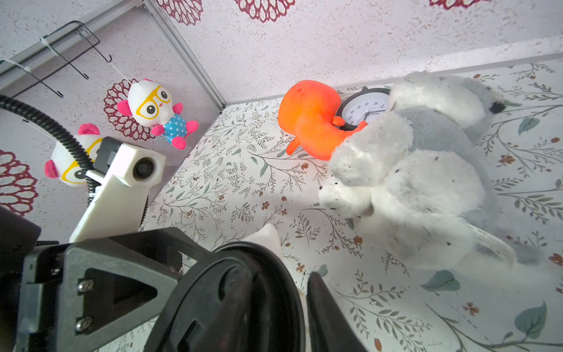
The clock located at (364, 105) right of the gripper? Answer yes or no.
yes
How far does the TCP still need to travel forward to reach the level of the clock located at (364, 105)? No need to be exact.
33 cm
